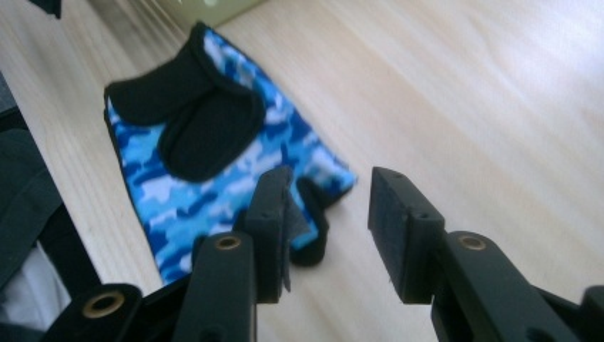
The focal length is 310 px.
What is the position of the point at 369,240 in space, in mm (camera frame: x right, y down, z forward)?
(32, 33, 147)

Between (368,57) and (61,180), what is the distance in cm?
18.5

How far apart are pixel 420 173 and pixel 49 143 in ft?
0.67

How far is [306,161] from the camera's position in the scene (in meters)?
0.14

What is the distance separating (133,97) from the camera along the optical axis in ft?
0.46

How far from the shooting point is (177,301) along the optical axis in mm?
63

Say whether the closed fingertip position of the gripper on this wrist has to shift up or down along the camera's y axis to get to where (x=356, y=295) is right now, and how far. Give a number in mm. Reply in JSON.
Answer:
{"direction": "down", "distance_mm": 49}

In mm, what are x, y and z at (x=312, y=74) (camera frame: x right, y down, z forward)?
(7, -57, 185)

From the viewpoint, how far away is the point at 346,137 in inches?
6.64

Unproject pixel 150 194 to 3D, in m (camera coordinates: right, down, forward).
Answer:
(-0.065, 0.010, 0.133)

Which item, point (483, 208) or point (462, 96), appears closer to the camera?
point (483, 208)

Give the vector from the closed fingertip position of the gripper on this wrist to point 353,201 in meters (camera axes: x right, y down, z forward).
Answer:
(0.017, 0.009, 0.042)

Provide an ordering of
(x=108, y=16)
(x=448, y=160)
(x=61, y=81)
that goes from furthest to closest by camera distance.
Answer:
(x=108, y=16), (x=61, y=81), (x=448, y=160)

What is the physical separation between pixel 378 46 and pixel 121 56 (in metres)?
0.16

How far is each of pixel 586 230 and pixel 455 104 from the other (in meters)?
0.09

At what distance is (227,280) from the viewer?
5.6 centimetres

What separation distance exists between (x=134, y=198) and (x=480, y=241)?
0.13 m

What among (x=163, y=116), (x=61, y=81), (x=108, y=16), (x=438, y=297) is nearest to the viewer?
(x=438, y=297)

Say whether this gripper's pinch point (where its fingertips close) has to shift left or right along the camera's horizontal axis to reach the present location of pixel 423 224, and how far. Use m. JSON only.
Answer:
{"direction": "right", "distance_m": 0.019}

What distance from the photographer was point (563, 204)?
152 millimetres

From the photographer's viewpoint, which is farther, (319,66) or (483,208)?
(319,66)

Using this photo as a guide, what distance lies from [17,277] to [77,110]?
14.4 cm

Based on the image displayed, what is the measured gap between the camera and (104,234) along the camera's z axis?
0.492 feet

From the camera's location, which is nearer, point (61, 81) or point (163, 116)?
point (163, 116)

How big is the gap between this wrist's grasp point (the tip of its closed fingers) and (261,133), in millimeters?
44

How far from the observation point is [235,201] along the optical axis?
0.426ft

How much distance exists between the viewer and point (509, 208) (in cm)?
15.2
